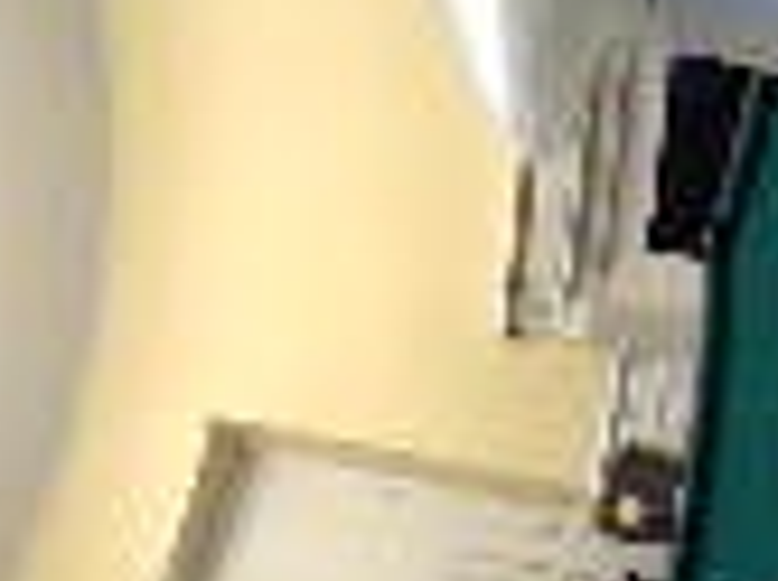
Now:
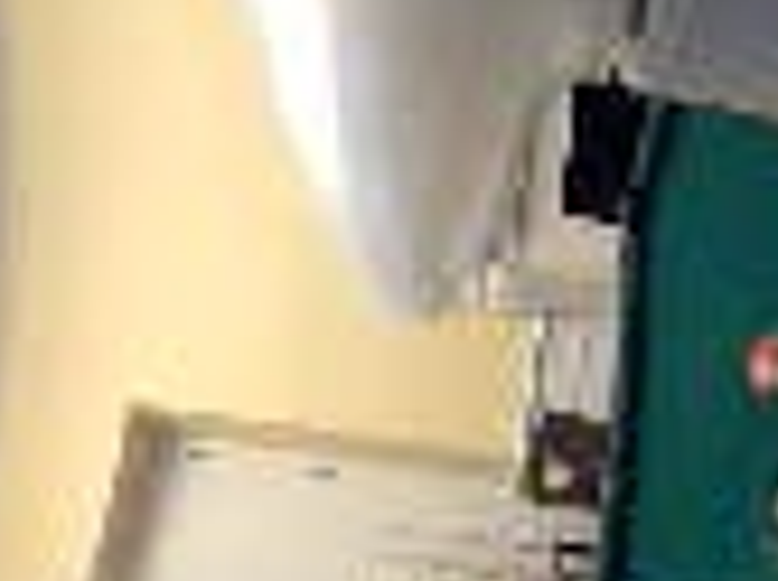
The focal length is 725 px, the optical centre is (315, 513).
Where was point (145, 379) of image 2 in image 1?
[227, 390]
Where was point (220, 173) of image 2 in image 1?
[311, 194]
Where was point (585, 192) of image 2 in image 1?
[669, 232]
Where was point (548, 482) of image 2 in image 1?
[620, 515]
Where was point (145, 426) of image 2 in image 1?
[225, 436]
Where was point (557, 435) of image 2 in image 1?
[631, 471]
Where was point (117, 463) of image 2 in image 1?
[196, 471]
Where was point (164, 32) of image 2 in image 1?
[261, 55]
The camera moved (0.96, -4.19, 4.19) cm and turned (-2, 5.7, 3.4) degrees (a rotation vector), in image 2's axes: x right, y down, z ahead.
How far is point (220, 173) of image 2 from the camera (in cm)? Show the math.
In image 1: (311, 194)
Lens distortion: too large to triangulate
Depth by eye ≈ 337.1 cm
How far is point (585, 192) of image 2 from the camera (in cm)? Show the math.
In image 1: (669, 232)
Lens distortion: too large to triangulate
Depth by eye ≈ 274.2 cm
